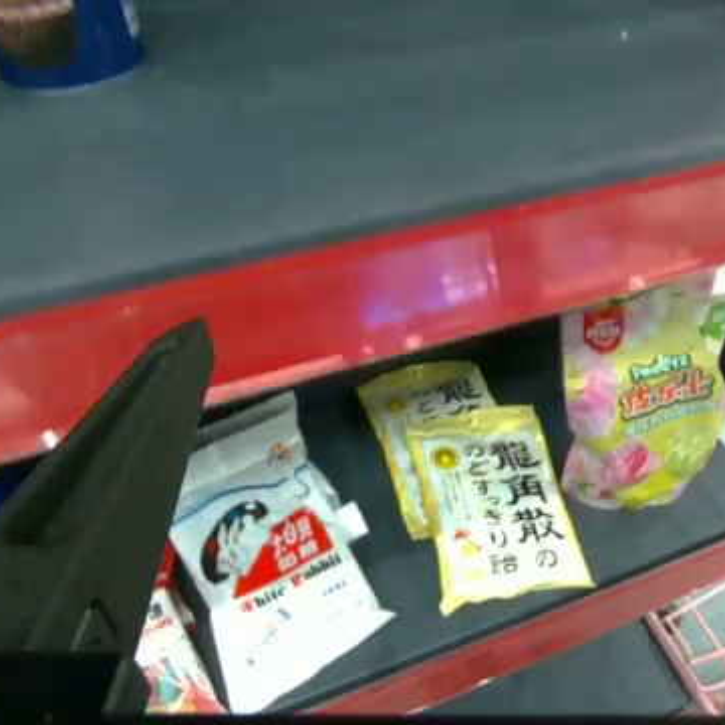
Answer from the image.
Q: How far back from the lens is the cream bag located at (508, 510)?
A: 0.579 metres.
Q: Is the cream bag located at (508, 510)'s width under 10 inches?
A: Yes.
